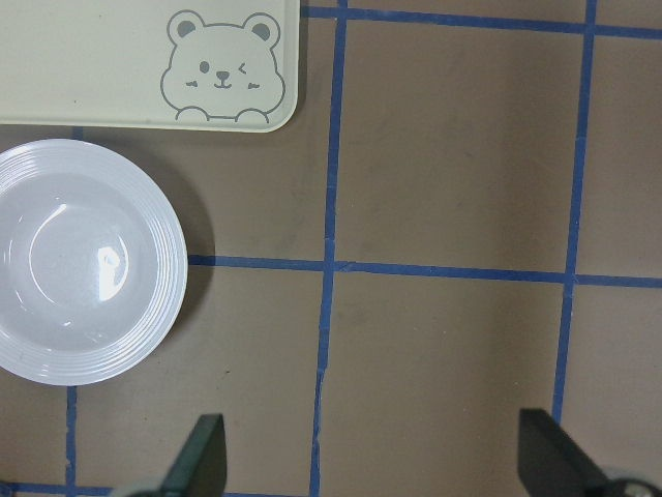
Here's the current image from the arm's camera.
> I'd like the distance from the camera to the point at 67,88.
Approx. 17.7 inches.
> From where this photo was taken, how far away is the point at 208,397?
Approx. 18.8 inches.
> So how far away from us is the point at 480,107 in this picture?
Approx. 18.1 inches.
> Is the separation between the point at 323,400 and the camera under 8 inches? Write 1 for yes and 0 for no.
0
